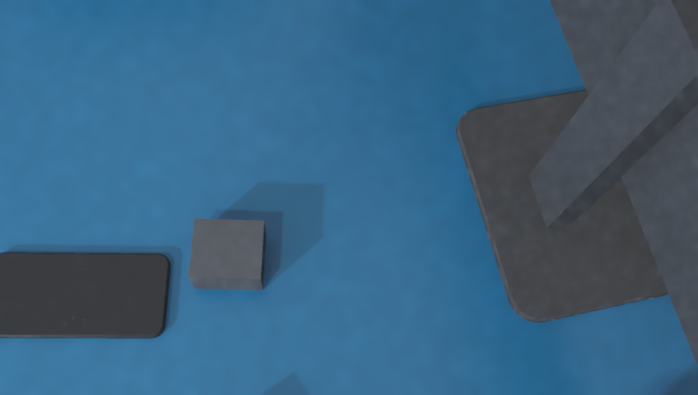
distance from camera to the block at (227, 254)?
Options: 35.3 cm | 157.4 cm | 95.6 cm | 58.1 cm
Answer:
58.1 cm
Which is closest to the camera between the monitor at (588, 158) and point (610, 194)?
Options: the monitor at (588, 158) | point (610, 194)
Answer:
the monitor at (588, 158)
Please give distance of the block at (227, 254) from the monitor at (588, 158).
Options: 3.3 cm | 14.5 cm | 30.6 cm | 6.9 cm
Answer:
30.6 cm
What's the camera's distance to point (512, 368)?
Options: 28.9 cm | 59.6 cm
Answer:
59.6 cm
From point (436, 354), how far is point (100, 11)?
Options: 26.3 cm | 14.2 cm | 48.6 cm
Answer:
48.6 cm
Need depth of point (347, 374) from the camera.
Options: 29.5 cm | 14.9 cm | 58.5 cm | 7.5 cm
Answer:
58.5 cm
